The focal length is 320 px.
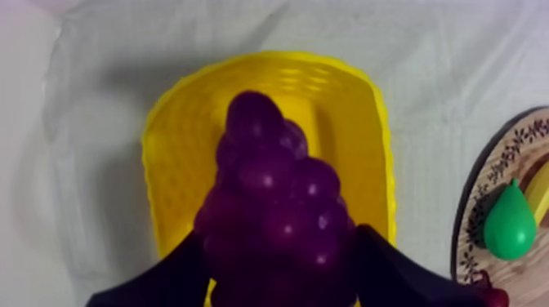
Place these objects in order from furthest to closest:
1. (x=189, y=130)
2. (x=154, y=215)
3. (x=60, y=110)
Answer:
(x=60, y=110) → (x=189, y=130) → (x=154, y=215)

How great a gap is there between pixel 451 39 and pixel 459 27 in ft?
0.08

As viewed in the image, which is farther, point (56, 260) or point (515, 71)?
point (56, 260)

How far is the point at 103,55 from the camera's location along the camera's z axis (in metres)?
0.34

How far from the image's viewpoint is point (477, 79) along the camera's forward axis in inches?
12.55

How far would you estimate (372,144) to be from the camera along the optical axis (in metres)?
0.25

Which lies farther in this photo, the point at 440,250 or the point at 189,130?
the point at 440,250

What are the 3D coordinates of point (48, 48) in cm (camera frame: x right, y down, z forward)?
(-32.4, -15.5, 34.9)

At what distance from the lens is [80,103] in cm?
34.9

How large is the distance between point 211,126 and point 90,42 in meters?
0.22

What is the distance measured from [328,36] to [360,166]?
0.512ft

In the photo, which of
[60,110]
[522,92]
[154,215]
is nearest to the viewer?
[154,215]

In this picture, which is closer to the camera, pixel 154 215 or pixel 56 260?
pixel 154 215

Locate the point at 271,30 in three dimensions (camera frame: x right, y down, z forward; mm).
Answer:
(-3, -143, 339)

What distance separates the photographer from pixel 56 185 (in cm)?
35.7

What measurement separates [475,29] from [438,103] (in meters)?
0.12

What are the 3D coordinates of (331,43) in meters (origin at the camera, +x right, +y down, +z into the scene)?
(0.064, -0.126, 0.334)

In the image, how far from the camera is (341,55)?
33.3cm

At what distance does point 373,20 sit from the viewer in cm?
32.8

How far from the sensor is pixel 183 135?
0.27 m

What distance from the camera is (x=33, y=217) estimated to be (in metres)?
0.35

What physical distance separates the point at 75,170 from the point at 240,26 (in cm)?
27.8

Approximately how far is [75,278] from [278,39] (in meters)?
0.42
